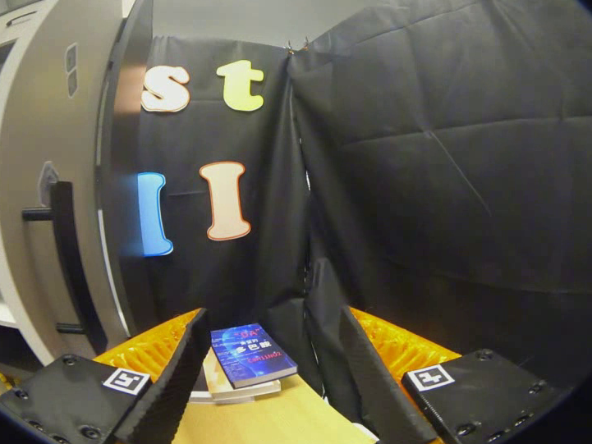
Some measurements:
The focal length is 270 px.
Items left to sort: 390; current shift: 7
**Question:** Could you estimate how far the point at (151, 129) is from the camera, in inches? Roughly is fine.
**Answer:** 29 inches

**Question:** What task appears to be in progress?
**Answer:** Apparently reaching for a book.

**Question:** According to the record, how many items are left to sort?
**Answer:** 390 items

**Question:** Is it the point at (323, 229) or the point at (458, 336) that's closer to the camera?
**Answer:** the point at (458, 336)

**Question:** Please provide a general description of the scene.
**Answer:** A book with a blue cover rests on top of a pale, book-like item on a light wooden-coloured surface, between the two fingers of a gripper. Black fabric hangs behind it, with colourful letter-shaped decorations attached. A grey cabinet-like door with a dark handle stands on the left.

**Question:** Report the depth value at the blue book at (251, 354). In inches, please. Roughly is fine.
**Answer:** 24 inches

**Question:** I'd like the distance from the camera to the point at (411, 139). In inches, please. Roughly is fine.
**Answer:** 23 inches

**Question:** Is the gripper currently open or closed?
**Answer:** It is open.

